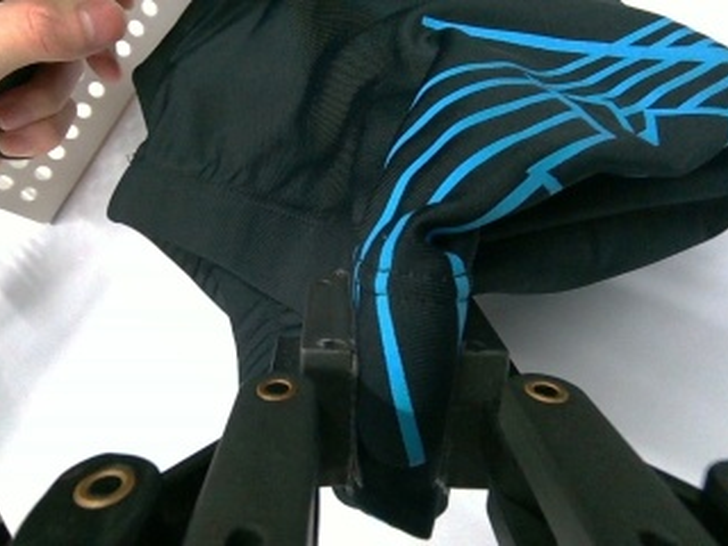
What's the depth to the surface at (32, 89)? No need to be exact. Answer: about 0.19 m
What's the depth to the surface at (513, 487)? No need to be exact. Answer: about 0.07 m
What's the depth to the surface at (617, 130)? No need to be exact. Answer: about 0.08 m
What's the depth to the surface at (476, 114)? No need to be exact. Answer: about 0.09 m
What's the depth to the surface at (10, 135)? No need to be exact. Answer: about 0.20 m
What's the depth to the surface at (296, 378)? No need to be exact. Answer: about 0.07 m
